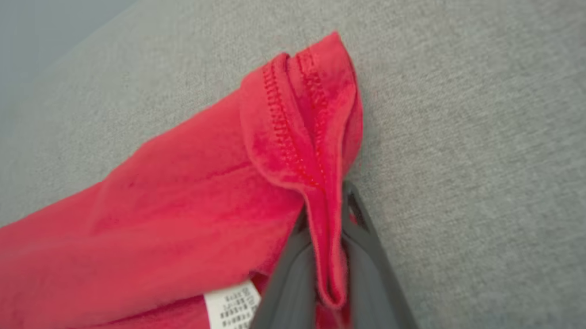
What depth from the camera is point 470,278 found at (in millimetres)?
84

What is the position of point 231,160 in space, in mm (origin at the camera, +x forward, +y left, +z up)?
(122, 26, 2)

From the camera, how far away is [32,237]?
17.5cm

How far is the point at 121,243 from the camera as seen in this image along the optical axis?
0.134m

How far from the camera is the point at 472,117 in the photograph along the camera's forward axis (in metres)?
0.100

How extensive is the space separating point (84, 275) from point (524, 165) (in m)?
0.190

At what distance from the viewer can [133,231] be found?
0.136 meters

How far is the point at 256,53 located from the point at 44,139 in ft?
0.693

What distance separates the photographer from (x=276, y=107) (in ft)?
0.338

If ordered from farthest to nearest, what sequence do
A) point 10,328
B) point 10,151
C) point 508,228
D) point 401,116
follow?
point 10,151 → point 10,328 → point 401,116 → point 508,228

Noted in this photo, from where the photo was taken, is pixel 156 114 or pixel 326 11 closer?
pixel 326 11

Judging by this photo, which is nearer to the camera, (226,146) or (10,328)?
(226,146)

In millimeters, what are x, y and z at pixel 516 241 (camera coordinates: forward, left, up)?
(82, -71, -24)

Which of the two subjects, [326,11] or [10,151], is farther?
[10,151]

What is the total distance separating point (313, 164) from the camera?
98 mm

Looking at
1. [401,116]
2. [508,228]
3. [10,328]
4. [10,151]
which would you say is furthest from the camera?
[10,151]

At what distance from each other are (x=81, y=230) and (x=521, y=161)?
0.672 ft

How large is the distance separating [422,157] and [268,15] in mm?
134

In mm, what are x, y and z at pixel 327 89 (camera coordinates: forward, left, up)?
(107, -13, 28)

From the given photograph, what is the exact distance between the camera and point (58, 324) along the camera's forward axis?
0.140 metres

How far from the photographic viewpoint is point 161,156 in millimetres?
132

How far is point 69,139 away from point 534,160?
11.38 inches

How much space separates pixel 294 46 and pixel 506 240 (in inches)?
5.22
